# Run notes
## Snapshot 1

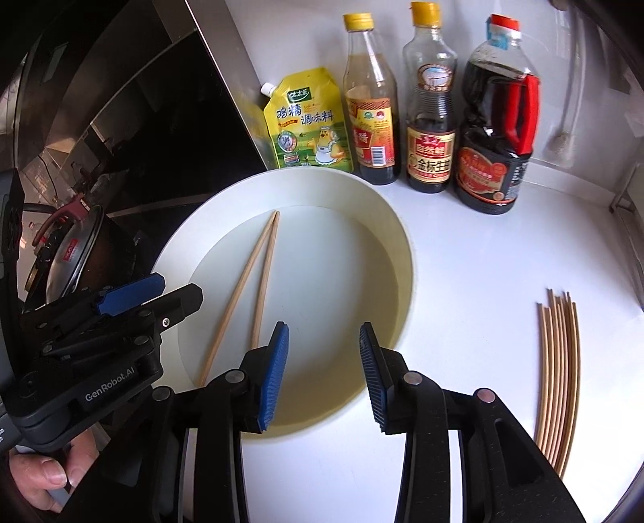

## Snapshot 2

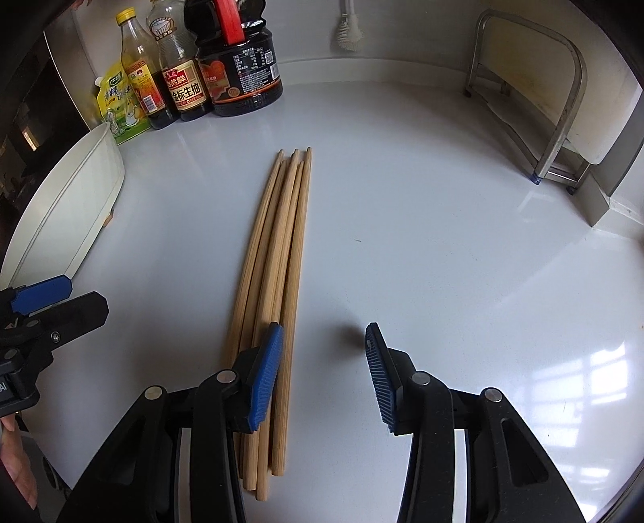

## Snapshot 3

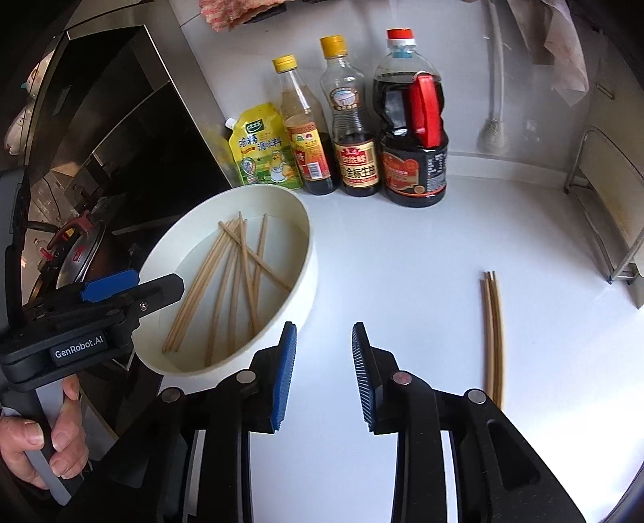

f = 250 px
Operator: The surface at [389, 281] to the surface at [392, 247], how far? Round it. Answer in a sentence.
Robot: The surface at [392, 247] lies at a distance from the surface at [389, 281] of about 0.05 m.
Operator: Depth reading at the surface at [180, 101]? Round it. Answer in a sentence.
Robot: From the lens, the surface at [180, 101] is about 0.28 m away.
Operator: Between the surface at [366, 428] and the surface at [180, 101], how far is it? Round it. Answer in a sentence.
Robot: The direct distance between the surface at [180, 101] and the surface at [366, 428] works out to 0.51 m.
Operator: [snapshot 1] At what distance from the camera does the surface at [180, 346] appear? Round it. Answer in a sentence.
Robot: The depth of the surface at [180, 346] is 0.25 m.
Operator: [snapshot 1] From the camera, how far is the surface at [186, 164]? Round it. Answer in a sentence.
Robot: Along the camera's viewing axis, the surface at [186, 164] is 0.37 m out.
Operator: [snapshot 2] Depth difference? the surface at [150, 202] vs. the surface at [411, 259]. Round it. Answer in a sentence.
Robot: The surface at [150, 202] is farther from the camera than the surface at [411, 259] by 0.05 m.
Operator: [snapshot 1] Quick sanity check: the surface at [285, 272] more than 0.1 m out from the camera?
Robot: yep
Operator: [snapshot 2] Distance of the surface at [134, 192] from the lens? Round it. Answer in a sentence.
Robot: The surface at [134, 192] is at a depth of 0.22 m.
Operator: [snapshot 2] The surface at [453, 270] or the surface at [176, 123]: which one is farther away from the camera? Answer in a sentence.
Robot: Depth comparison of the surface at [453, 270] and the surface at [176, 123]: the farther is the surface at [176, 123].
